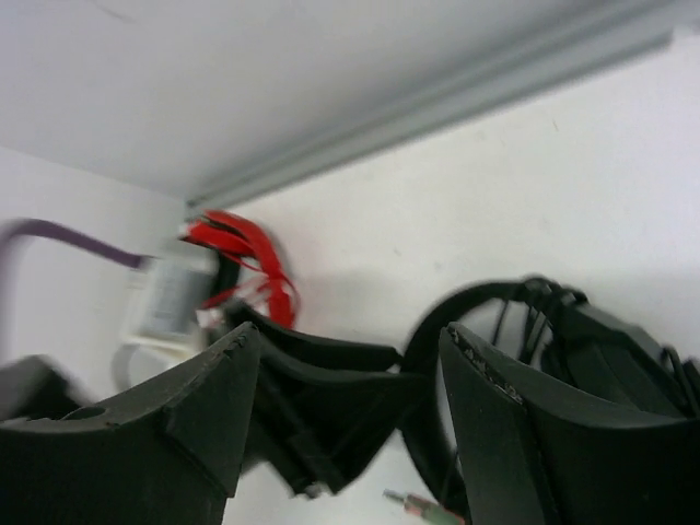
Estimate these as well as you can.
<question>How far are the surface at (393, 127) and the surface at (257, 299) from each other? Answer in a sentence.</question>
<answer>The segment joining the surface at (393, 127) and the surface at (257, 299) has a length of 23.7cm.</answer>
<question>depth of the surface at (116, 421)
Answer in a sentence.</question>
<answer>Looking through the camera, the surface at (116, 421) is about 6.6cm away.</answer>
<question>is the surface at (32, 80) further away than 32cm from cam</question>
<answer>Yes.</answer>
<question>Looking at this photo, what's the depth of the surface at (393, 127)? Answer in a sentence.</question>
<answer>Looking through the camera, the surface at (393, 127) is about 42.0cm away.</answer>
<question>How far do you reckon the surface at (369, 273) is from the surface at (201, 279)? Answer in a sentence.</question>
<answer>Going straight from the surface at (369, 273) to the surface at (201, 279) covers 19.8cm.</answer>
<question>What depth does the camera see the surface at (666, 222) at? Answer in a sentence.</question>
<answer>The camera's distance to the surface at (666, 222) comes out to 24.1cm.</answer>
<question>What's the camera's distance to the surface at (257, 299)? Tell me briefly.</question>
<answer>Measured from the camera, the surface at (257, 299) is 48.7cm away.</answer>
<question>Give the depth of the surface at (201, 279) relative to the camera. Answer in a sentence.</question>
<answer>The camera sees the surface at (201, 279) at a depth of 20.7cm.</answer>
